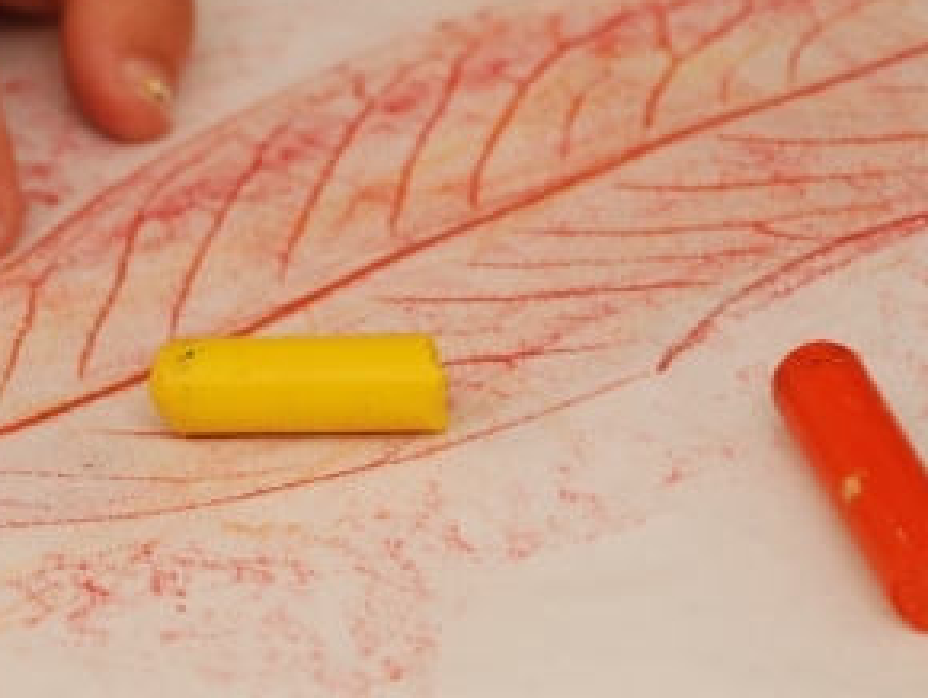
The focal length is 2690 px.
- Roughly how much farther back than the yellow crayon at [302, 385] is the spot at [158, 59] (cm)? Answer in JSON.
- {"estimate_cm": 6.1}
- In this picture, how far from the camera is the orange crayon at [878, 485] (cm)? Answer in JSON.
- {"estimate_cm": 30.8}
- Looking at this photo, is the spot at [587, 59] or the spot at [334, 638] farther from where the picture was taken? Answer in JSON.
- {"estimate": "spot at [587, 59]"}
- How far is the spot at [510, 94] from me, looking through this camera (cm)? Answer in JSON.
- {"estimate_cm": 38.5}
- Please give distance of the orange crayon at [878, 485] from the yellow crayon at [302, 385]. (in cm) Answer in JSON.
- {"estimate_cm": 6.9}
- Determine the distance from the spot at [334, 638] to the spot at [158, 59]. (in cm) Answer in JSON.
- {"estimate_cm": 10.7}
